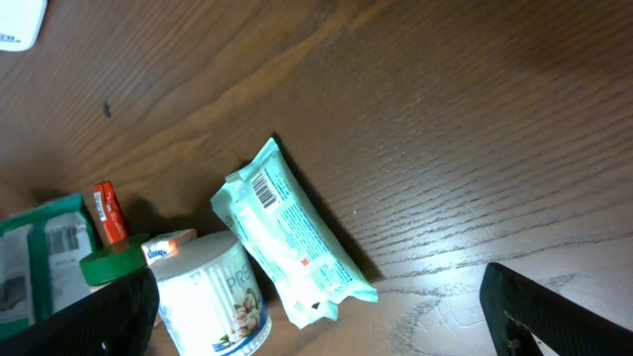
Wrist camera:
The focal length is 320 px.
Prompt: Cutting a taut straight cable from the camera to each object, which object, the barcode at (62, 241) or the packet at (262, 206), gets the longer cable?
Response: the barcode

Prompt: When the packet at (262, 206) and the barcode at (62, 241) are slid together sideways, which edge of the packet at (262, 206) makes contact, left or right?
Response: left

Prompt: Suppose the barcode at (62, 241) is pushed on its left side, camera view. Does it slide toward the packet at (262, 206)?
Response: yes

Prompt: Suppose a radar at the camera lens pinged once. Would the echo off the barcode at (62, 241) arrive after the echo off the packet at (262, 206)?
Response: yes

